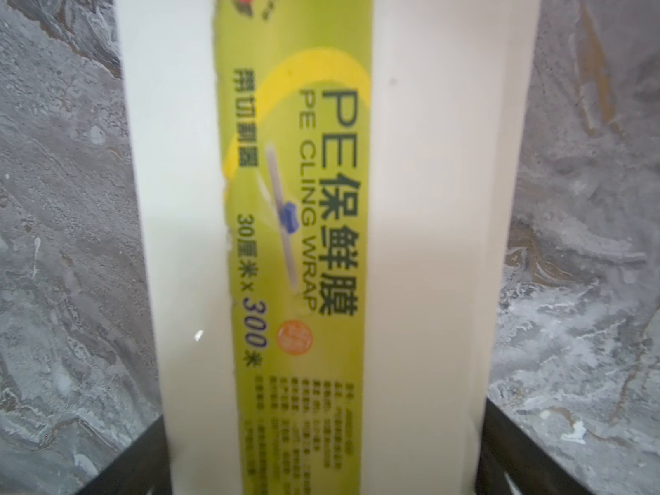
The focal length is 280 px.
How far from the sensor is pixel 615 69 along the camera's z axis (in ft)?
0.391

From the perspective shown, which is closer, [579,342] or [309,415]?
[309,415]

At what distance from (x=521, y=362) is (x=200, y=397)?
0.527 feet

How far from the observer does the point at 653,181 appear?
0.409 feet

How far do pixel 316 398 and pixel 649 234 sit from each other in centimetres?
17.1

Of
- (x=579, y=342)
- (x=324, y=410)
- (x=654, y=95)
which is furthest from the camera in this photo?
(x=579, y=342)

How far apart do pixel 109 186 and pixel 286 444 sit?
0.596 ft

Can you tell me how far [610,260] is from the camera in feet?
0.438

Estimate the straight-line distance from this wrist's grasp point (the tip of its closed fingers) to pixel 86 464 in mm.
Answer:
253

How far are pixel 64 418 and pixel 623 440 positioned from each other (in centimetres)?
36.8

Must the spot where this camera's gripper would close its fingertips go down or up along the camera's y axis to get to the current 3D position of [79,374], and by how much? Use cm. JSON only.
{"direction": "down", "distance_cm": 3.6}

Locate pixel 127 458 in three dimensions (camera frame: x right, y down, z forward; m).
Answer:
(-0.049, 0.048, 0.068)

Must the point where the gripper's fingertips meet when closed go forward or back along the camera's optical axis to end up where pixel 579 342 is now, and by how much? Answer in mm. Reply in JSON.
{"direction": "forward", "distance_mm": 47}

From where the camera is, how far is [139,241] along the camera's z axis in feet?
0.578

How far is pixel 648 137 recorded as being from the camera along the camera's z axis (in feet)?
0.400

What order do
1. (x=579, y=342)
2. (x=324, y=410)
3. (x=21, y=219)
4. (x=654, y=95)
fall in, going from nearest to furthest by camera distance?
(x=324, y=410) < (x=654, y=95) < (x=579, y=342) < (x=21, y=219)

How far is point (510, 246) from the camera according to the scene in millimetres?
140

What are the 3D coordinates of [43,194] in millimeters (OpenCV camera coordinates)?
(-186, -32, 182)

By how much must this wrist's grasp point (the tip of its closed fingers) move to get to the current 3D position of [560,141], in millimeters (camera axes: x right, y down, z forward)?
(106, -96, 32)

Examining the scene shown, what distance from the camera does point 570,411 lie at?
0.493ft

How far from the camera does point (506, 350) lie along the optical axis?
5.92 inches

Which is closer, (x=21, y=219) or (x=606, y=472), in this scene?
(x=606, y=472)

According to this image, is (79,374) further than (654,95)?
Yes

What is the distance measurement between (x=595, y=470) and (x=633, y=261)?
112mm

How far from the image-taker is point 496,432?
0.067 metres

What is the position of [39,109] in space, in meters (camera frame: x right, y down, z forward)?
(-0.177, -0.079, 0.171)

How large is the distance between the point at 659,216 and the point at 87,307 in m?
0.330
